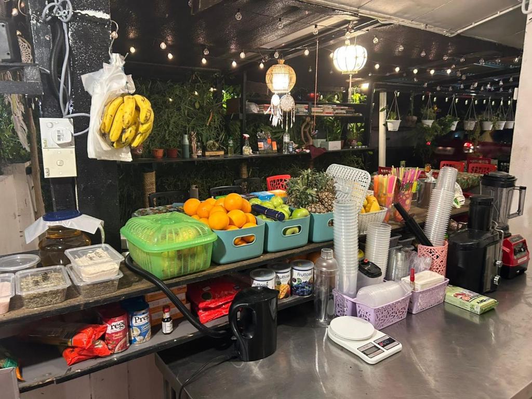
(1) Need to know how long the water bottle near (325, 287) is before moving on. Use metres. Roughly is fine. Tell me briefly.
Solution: Roughly 0.3 m.
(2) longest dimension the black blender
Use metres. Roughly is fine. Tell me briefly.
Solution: Around 0.4 m long.
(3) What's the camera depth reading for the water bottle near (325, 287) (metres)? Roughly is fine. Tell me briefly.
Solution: 1.6 m, roughly.
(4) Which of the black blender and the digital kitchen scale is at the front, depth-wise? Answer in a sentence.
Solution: The digital kitchen scale is nearer the lens.
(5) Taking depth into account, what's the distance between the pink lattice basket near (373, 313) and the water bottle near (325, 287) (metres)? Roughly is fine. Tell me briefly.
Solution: Roughly 0.2 m.
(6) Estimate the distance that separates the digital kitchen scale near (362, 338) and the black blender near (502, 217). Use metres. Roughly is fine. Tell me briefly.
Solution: 1.0 m or so.
